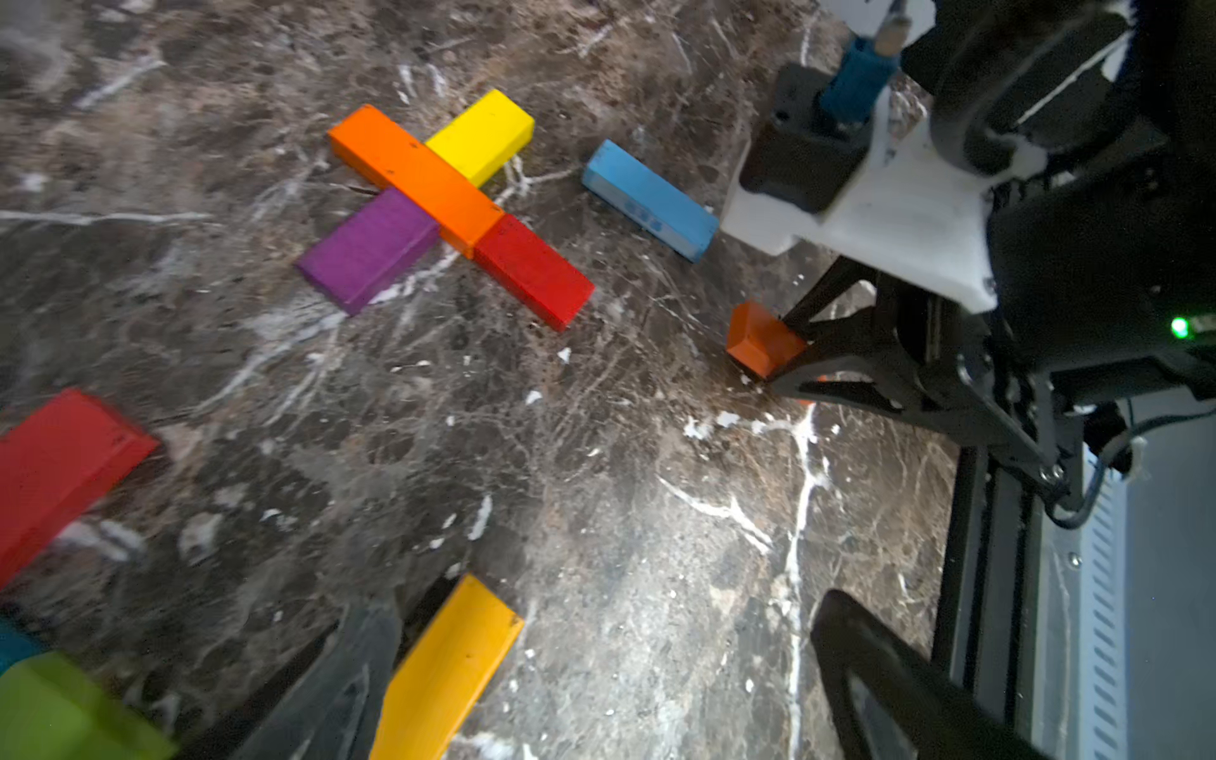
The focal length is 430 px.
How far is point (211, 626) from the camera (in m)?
0.154
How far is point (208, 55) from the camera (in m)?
0.222
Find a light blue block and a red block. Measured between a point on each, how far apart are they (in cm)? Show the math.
Light blue block: pixel (639, 194), depth ≈ 26.1 cm
Red block: pixel (513, 254), depth ≈ 22.2 cm
Gap across the image ≈ 8.2 cm
Depth gap = 26.1 - 22.2 = 3.9 cm
Total distance = √(gap across the image² + depth gap²) = √(8.2² + 3.9²) = 9.1 cm
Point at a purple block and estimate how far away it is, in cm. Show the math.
Location: (352, 265)
Opposite edges: (322, 291), (418, 206)
Apparent span = √((418 - 322)² + (291 - 206)²) = 128 px
Physical span ≈ 5.9 cm
Depth = focal length × physical span / apparent span = 430 × 5.9 / 128 = 19.8 cm
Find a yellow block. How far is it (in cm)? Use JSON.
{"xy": [487, 133], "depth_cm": 24.1}
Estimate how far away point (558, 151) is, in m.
0.271
